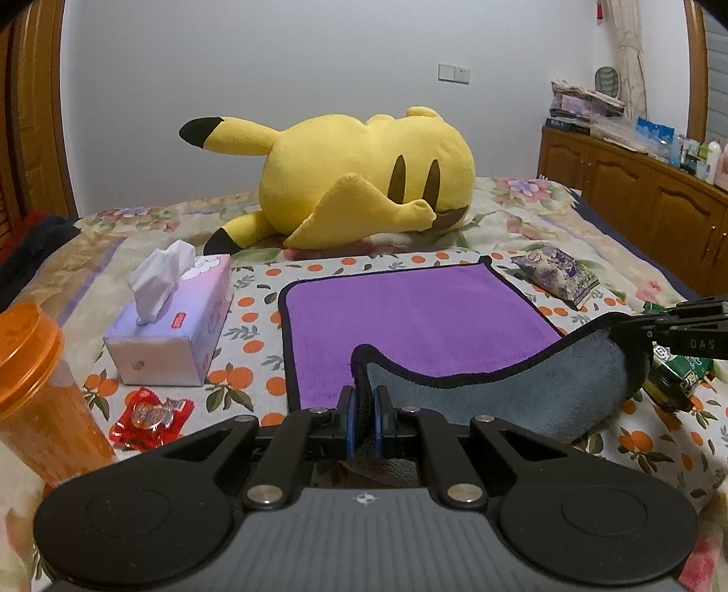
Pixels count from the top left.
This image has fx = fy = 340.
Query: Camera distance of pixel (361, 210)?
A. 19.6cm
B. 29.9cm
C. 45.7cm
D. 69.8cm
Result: C. 45.7cm
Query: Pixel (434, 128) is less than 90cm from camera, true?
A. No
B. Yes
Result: B. Yes
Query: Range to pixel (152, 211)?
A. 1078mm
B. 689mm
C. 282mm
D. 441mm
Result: B. 689mm
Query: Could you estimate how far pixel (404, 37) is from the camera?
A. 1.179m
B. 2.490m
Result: A. 1.179m
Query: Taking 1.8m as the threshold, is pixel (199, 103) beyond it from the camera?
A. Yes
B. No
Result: B. No
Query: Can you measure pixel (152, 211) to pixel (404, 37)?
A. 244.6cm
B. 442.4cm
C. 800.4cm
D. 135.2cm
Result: D. 135.2cm
